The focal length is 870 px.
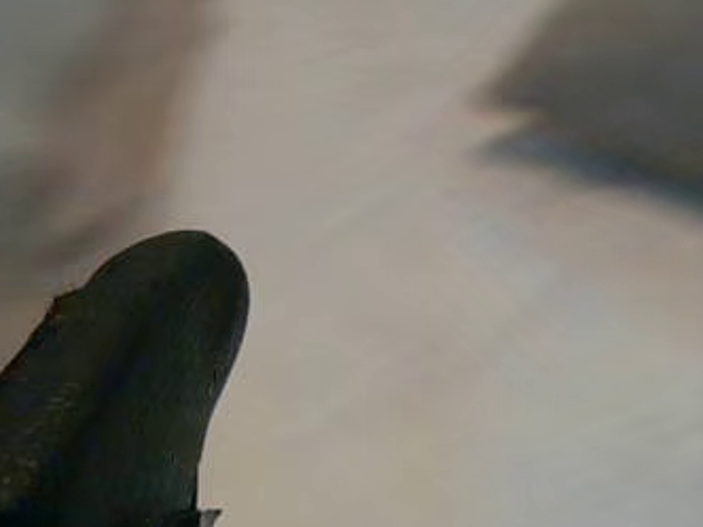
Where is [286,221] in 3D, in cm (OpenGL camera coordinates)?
(-3.7, 2.6, -52.5)

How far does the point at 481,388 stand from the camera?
40.0 centimetres

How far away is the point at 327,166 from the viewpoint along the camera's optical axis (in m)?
0.567

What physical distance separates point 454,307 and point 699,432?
135 mm

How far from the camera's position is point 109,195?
1.834ft

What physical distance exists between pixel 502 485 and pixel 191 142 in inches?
14.08

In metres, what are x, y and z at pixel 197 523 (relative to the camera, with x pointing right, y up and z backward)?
(-0.016, -0.027, -0.094)

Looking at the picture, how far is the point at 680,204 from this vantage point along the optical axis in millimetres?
478

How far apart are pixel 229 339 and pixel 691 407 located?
1.057ft

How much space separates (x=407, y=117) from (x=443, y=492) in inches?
12.03

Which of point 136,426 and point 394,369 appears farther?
point 394,369

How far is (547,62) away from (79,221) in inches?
11.29

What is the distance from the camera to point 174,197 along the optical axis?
0.570 metres

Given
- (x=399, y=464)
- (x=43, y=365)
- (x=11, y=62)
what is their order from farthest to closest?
(x=11, y=62), (x=399, y=464), (x=43, y=365)

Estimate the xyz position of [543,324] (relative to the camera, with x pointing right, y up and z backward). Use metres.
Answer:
(0.096, -0.031, -0.424)

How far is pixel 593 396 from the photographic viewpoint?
387 mm

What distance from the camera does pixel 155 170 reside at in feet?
1.959

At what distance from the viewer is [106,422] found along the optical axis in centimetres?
7.1

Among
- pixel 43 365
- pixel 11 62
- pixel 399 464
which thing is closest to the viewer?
pixel 43 365

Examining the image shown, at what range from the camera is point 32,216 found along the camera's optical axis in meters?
0.470

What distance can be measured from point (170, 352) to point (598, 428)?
32.3cm

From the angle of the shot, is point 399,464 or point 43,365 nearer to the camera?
point 43,365

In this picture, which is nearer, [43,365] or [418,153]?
[43,365]
